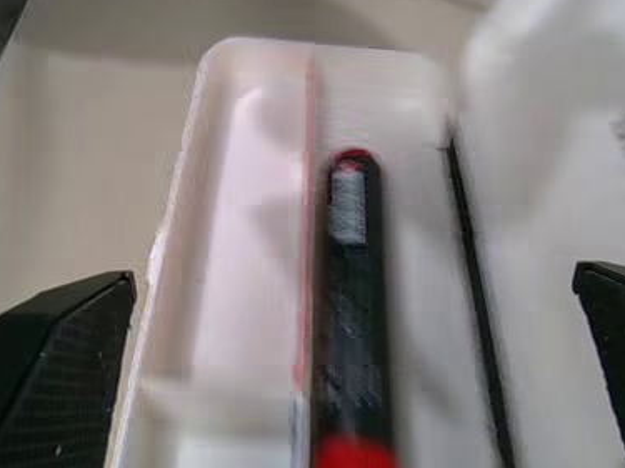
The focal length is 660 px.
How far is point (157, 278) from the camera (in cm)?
16.0
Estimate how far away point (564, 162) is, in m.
0.165
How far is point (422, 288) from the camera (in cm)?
17.5
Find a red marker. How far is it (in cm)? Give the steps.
Pixel: (354, 460)
Edge pixels: (312, 388), (391, 387)
Apparent span = √((391 - 312)² + (388 - 387)²) = 79 px
Physical span ≈ 1.7 cm
Distance = focal length · physical span / apparent span = 660 · 1.7 / 79 = 14.2 cm
